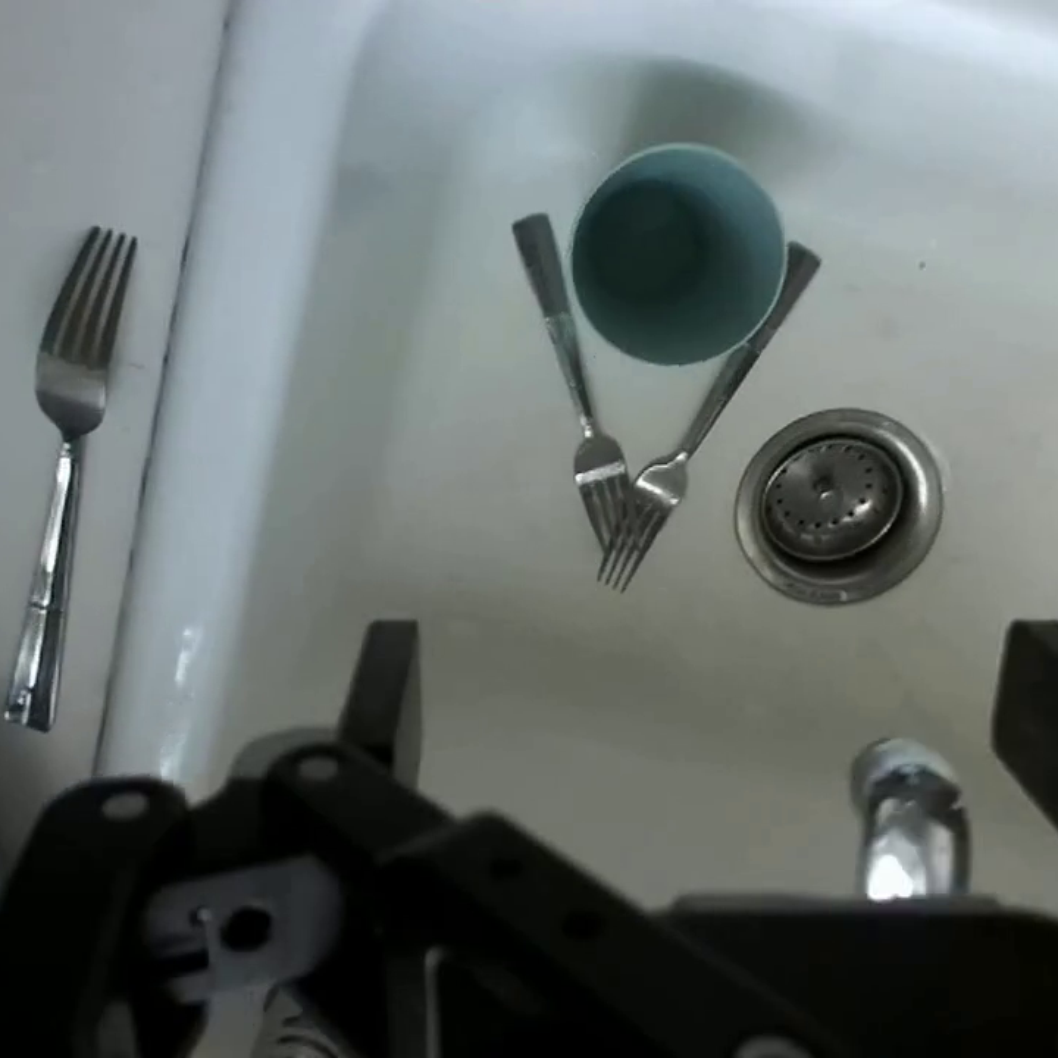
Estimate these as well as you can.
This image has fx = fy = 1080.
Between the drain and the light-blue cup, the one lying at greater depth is the drain.
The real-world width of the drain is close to 11.6 centimeters.
